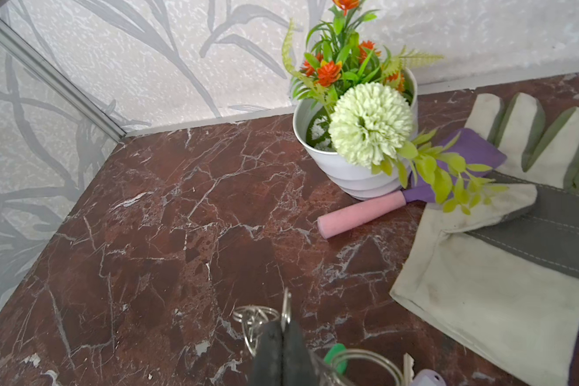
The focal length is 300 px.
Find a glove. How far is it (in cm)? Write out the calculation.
Position in the image: (497, 285)
Edges: (476, 352), (569, 108)
Apparent size = sqrt((569 - 476)^2 + (352 - 108)^2) = 261 px
Actual size ≈ 24.8 cm
Depth = focal length * actual size / apparent size = 300 * 24.8 / 261 = 28.5 cm
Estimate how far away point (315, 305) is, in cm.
32.5
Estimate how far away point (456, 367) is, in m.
0.24
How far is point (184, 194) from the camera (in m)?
0.55
